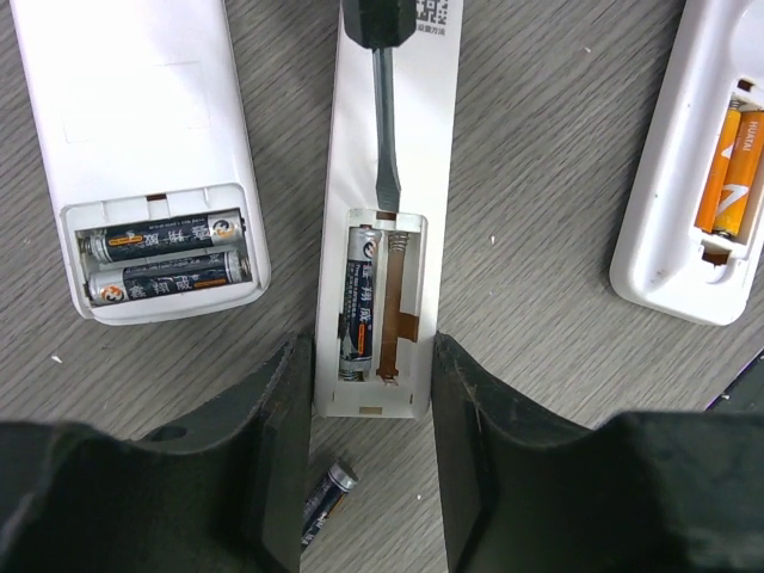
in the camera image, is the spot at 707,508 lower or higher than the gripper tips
Lower.
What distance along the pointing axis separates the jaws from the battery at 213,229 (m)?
About 0.017m.
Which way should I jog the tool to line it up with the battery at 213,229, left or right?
Left.
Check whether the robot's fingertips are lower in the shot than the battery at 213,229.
Yes.
